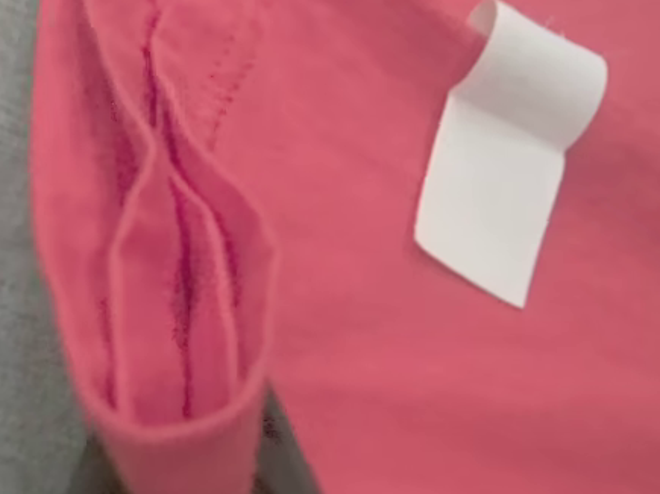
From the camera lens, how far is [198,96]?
129 millimetres

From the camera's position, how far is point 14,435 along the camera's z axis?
0.093 meters

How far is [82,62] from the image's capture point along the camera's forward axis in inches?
4.66

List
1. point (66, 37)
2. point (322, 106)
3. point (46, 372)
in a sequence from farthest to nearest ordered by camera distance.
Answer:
point (322, 106), point (66, 37), point (46, 372)

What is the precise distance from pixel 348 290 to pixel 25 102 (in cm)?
6.1

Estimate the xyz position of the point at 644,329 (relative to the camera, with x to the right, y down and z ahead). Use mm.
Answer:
(59, 16, 154)

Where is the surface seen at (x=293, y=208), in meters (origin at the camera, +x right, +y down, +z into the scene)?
(-0.006, -0.007, 0.128)

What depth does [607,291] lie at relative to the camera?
0.155 meters

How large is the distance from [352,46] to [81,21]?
5.5cm

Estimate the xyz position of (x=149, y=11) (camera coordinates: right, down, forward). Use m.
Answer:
(-0.033, -0.043, 0.133)

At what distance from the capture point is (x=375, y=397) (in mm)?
116

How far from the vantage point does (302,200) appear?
5.10 inches

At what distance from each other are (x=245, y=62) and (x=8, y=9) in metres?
0.044

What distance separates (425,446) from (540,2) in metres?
0.134

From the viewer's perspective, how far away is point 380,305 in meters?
0.126

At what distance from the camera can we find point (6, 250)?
0.103 meters

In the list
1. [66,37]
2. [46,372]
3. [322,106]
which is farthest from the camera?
[322,106]

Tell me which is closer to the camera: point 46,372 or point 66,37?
point 46,372

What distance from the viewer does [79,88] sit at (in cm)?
11.5

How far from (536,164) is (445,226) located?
0.098 ft

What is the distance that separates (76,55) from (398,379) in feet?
0.243

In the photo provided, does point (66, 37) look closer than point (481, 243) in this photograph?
Yes
